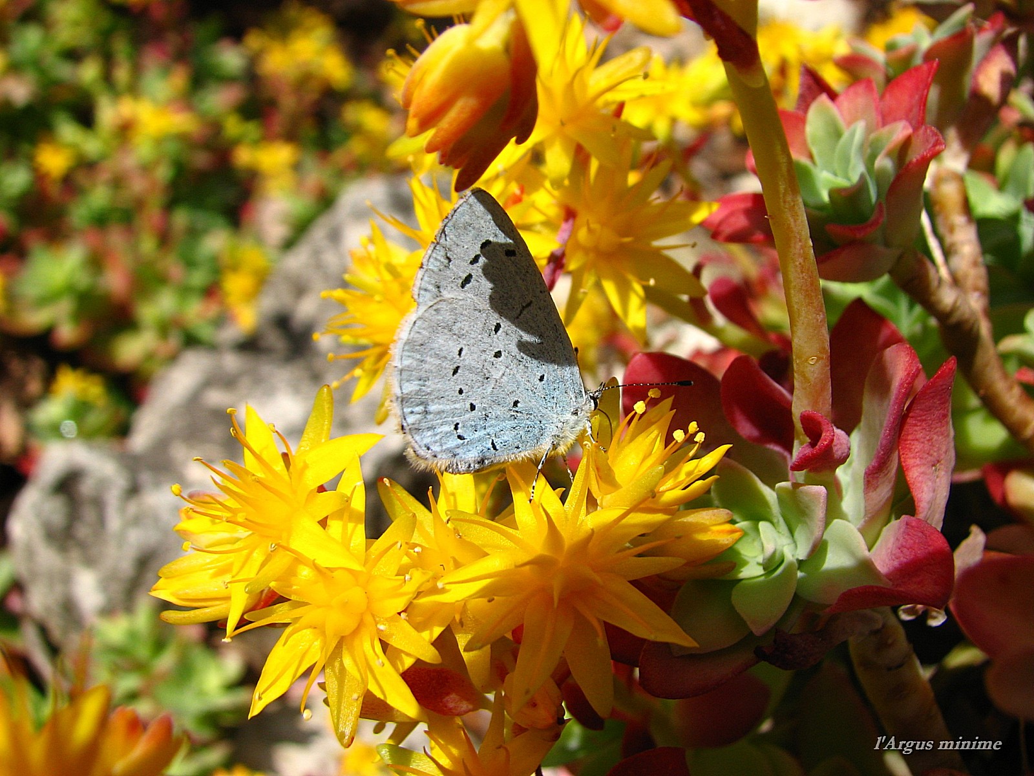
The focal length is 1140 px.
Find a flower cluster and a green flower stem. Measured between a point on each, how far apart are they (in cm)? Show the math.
Flower cluster: pixel (446, 577), depth ≈ 7.2 cm
Green flower stem: pixel (787, 241), depth ≈ 6.9 cm
Difference in the image plane ≈ 2.9 cm
Depth difference = 7.2 - 6.9 = 0.3 cm
Straight-line distance = sqrt(difference in the image plane^2 + depth difference^2) = sqrt(2.9^2 + 0.3^2) = 2.9 cm
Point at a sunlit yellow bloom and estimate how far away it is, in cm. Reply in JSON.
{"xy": [559, 584], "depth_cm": 7.3}
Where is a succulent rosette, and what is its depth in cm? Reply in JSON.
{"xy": [814, 506], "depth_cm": 7.5}
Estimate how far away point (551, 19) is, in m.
0.057
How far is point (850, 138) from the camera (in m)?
0.086
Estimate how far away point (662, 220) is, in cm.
9.6
